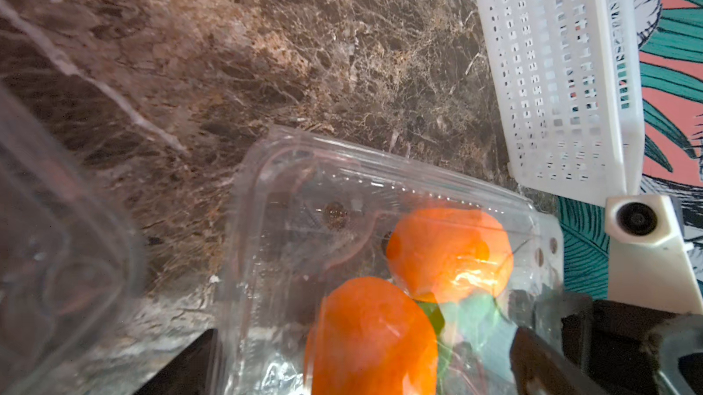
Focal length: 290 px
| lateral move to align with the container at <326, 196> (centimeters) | left: 2.2 |
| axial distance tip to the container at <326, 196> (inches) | 3.3 |
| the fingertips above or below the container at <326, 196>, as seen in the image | below |
